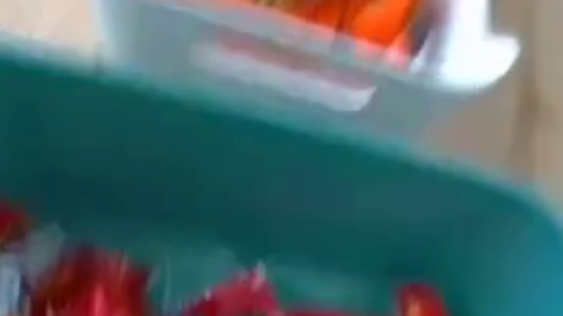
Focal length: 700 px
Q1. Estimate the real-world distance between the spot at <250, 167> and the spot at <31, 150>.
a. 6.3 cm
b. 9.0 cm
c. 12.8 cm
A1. a. 6.3 cm

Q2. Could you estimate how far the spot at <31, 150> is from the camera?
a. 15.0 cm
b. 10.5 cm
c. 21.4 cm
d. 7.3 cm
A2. c. 21.4 cm

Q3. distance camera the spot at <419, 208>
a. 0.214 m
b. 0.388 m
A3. a. 0.214 m

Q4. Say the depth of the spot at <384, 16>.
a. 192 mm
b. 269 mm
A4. b. 269 mm

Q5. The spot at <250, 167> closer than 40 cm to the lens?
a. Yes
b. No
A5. a. Yes

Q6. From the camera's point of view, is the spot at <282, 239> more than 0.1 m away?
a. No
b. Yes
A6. b. Yes

